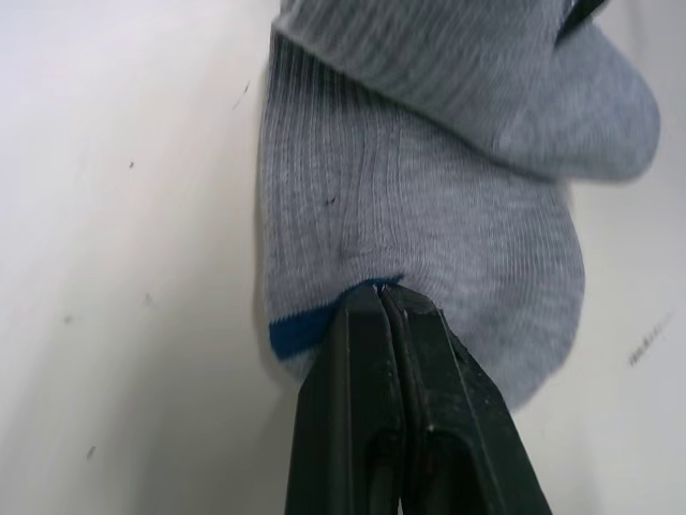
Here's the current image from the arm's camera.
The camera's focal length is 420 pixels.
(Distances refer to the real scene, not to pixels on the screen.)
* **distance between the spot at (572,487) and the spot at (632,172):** 8.9 centimetres.
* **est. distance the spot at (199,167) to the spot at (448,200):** 6.6 centimetres.
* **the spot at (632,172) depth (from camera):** 12.3 centimetres.
